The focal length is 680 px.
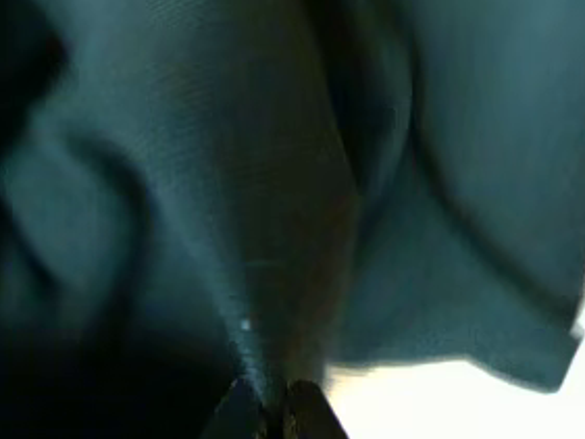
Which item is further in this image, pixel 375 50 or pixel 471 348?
pixel 471 348

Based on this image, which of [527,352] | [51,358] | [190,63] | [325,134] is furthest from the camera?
[51,358]

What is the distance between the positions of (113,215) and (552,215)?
0.493 ft

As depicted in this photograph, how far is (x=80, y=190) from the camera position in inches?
9.83

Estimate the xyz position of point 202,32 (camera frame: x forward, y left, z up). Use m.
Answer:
(0.166, 0.022, 0.047)

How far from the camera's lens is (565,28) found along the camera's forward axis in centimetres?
18.1

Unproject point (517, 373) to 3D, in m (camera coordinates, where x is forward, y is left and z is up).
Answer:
(0.224, -0.072, -0.049)

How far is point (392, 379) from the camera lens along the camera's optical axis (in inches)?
9.93

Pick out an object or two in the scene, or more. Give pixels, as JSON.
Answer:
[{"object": "black fabric", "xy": [198, 109]}]

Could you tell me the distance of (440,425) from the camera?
0.249 meters

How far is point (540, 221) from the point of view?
201 mm

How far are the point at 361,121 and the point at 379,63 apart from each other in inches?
0.71

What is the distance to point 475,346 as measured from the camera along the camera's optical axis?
219mm

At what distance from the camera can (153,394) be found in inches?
9.92

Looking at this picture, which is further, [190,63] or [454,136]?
[454,136]

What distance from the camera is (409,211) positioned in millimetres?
212

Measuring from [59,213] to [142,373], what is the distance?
0.068 metres

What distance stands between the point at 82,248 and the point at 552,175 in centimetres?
16.7
